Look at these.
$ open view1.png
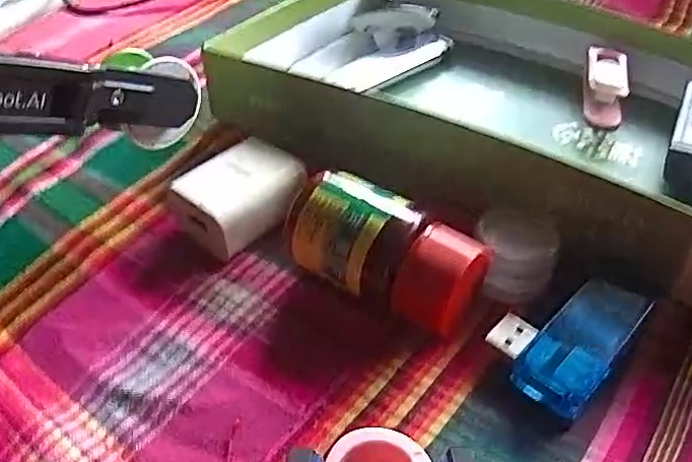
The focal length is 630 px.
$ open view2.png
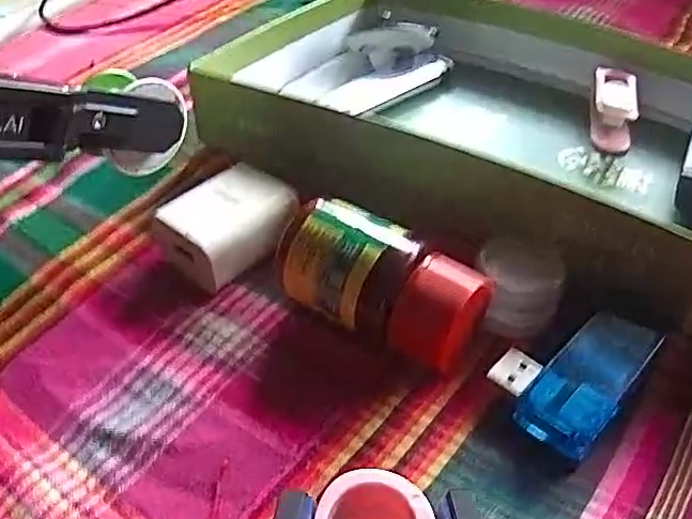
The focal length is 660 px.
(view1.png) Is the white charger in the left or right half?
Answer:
left
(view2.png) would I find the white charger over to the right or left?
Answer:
left
